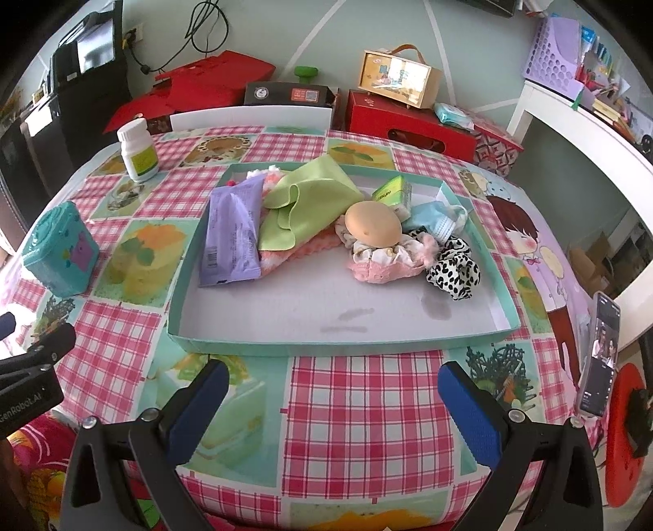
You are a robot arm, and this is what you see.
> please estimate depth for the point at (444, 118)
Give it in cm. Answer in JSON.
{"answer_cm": 48.8}
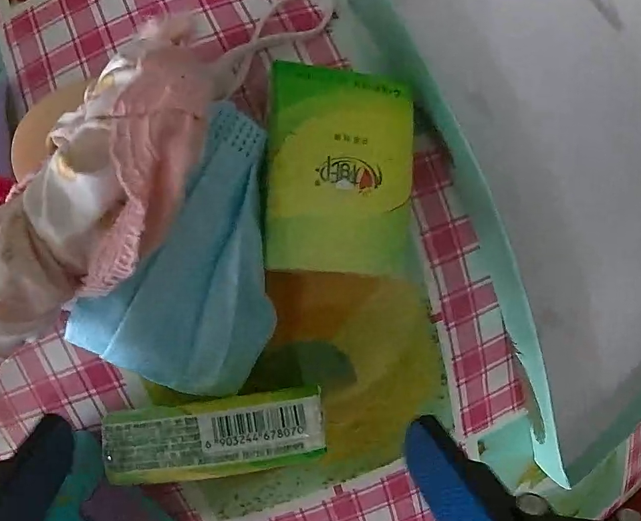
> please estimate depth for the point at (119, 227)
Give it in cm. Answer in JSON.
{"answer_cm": 6.8}
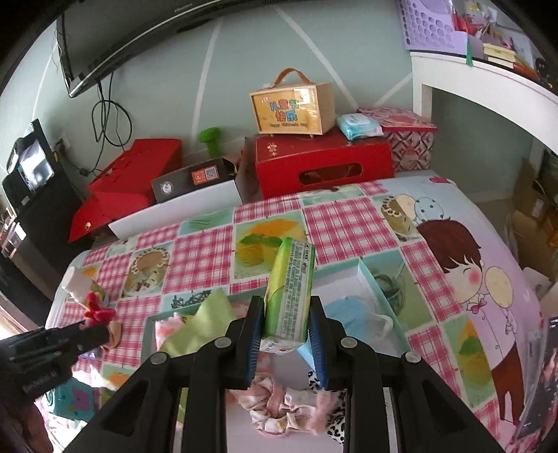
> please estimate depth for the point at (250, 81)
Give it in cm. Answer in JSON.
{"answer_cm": 51.1}
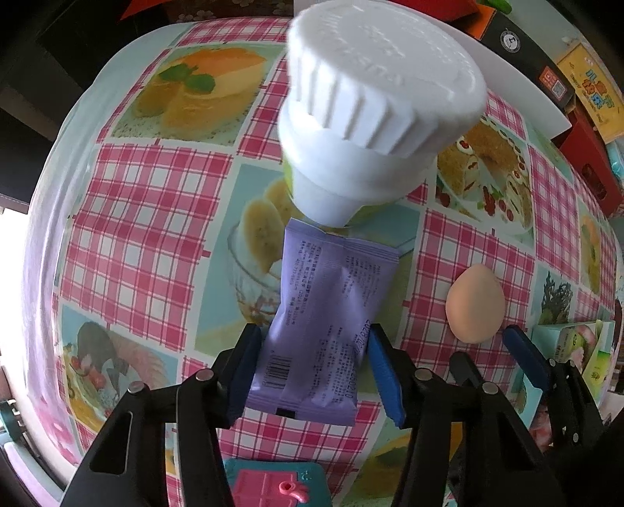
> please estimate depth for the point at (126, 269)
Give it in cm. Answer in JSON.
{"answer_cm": 10.1}
